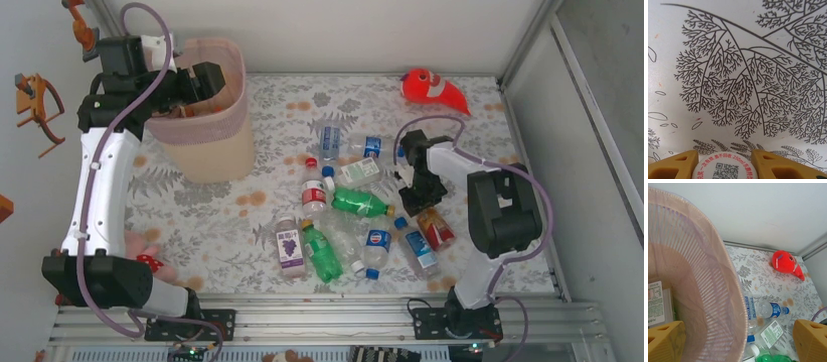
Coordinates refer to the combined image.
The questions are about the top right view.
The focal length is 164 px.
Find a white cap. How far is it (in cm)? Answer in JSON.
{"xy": [725, 175], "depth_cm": 7.2}
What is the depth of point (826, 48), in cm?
7.1
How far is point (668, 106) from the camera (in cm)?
8.0
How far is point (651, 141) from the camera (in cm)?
9.2
